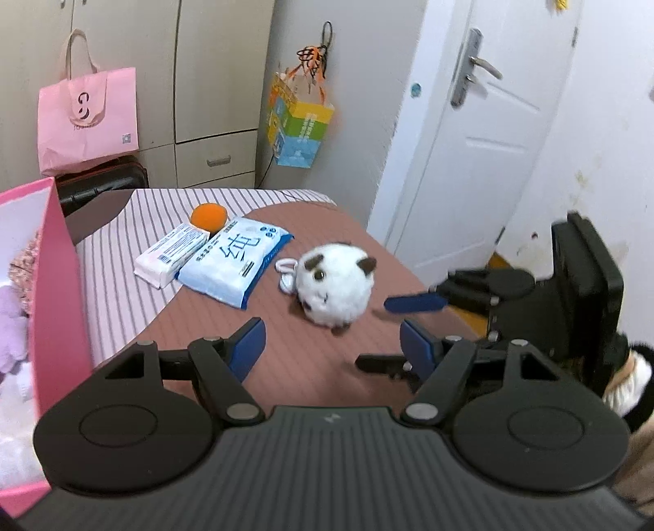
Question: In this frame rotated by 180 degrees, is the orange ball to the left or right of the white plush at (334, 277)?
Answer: right

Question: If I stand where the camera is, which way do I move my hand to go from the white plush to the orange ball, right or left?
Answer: left

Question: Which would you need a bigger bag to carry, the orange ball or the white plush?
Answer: the white plush

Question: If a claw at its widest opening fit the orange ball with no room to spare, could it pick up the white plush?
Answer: no

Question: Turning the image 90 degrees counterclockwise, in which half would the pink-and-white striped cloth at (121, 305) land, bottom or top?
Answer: bottom

